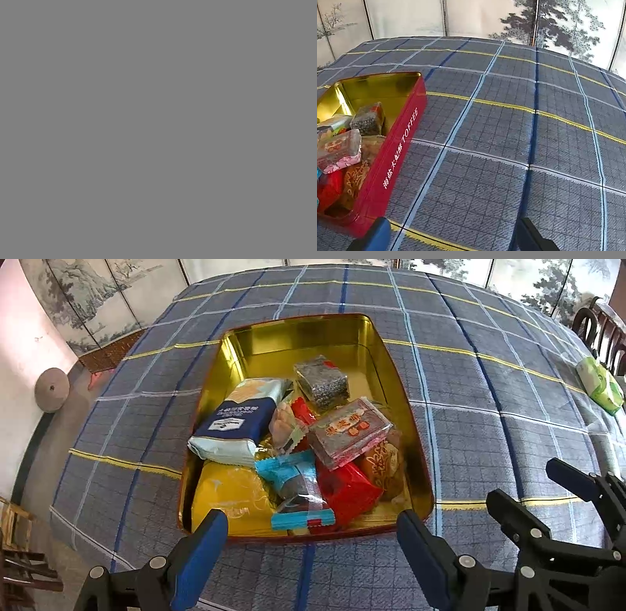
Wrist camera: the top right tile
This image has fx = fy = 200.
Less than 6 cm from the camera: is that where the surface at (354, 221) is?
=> no
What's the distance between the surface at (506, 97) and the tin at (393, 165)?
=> 20.9 cm
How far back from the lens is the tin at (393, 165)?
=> 18.5 cm
